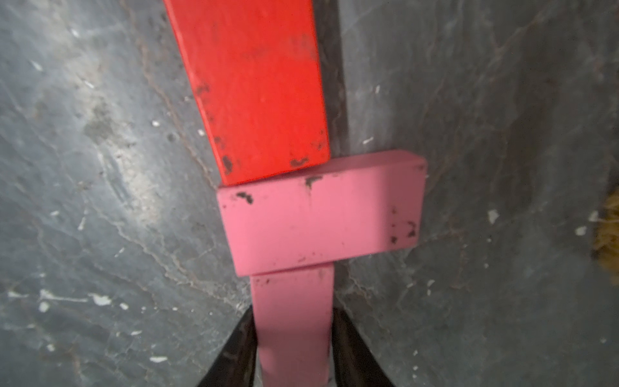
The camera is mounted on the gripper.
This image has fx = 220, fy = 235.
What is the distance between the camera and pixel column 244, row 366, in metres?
0.069 m.
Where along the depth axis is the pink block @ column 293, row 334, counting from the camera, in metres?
0.079 m.
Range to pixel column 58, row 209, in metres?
0.071 m.
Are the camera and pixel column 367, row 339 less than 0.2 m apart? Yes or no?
Yes.
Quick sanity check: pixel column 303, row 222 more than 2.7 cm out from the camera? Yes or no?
Yes.
